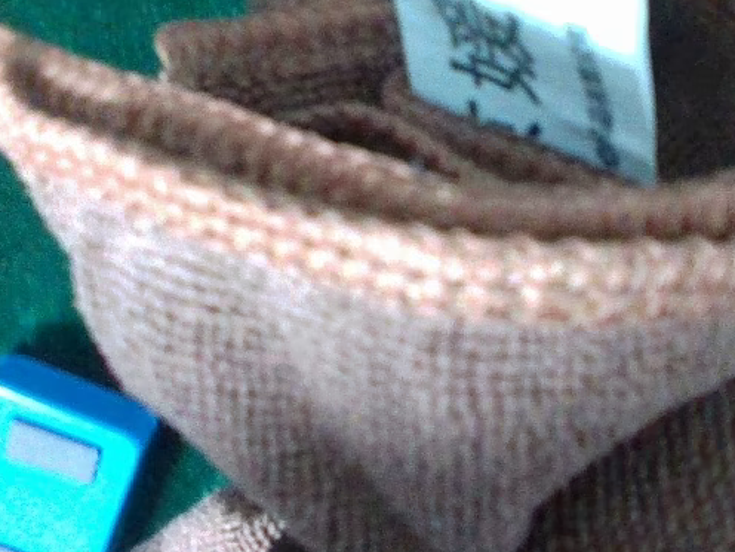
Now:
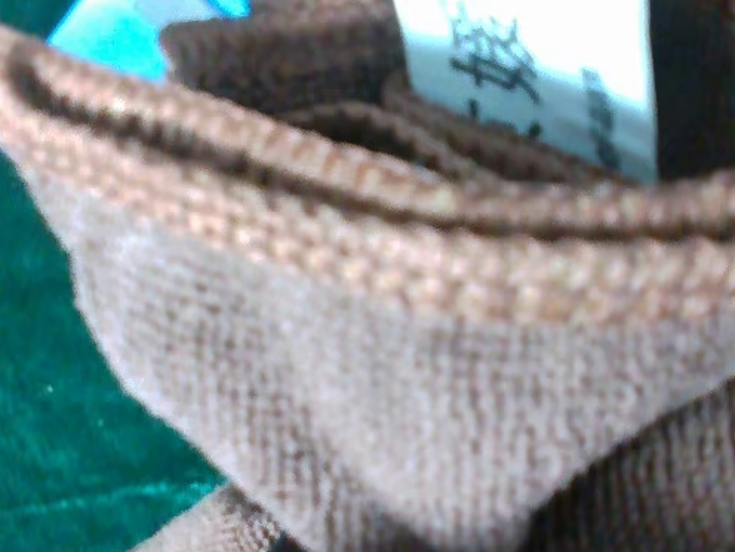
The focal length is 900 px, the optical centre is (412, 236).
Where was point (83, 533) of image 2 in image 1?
out of view
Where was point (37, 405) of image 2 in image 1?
out of view
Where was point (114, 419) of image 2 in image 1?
out of view
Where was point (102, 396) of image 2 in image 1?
out of view
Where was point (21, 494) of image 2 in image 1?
out of view
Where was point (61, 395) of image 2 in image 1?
out of view
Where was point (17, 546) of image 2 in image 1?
out of view
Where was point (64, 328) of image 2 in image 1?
out of view
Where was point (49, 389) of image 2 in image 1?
out of view
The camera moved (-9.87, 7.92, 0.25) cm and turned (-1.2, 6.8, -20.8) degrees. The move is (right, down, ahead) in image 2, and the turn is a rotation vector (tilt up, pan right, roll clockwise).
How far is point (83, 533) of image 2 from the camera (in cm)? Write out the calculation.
Match in image 1: out of view, so can't triangulate
Estimated depth ≈ 44.5 cm
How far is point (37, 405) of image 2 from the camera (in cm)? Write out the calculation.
Match in image 1: out of view, so can't triangulate
Estimated depth ≈ 41.4 cm
